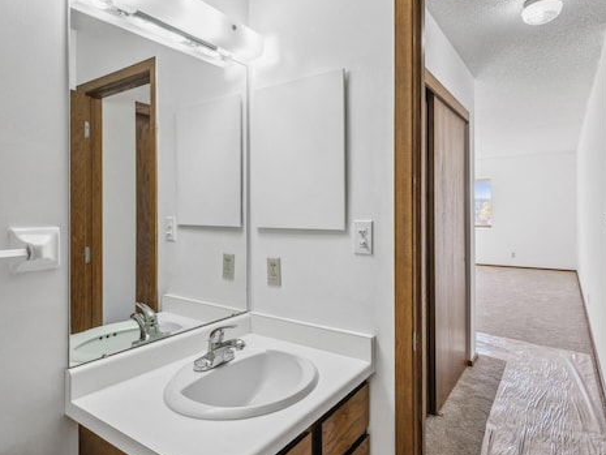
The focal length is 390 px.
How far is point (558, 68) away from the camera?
3013 mm

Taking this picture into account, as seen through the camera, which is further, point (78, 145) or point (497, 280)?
point (497, 280)

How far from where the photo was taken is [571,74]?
10.3 feet

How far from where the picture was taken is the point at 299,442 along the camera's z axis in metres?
0.97

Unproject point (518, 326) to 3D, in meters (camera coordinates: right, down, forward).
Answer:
(2.28, 1.05, 4.17)

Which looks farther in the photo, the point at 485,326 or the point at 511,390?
the point at 485,326

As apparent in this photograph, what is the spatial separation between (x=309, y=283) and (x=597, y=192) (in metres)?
3.10

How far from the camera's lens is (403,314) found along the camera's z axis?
123 centimetres

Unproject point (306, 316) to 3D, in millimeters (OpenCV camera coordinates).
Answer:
(14, 324, 1447)

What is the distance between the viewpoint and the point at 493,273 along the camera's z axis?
25.3 feet

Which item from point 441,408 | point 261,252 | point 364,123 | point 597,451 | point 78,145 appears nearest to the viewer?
point 78,145

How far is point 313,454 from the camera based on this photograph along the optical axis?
1026mm

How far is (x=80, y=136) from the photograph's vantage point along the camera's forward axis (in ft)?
3.59

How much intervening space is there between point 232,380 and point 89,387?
0.41m

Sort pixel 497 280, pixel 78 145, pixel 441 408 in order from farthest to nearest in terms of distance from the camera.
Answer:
pixel 497 280 > pixel 441 408 > pixel 78 145

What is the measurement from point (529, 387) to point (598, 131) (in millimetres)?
2022

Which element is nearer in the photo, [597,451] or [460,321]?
[597,451]

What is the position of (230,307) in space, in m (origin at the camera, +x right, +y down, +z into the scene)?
(-0.28, 0.31, 1.54)

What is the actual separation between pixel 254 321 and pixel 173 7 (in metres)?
1.14

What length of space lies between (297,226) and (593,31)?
236cm

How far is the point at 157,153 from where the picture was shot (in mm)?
1363

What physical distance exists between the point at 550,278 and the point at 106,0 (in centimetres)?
781

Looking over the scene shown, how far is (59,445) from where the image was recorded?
1.04 m
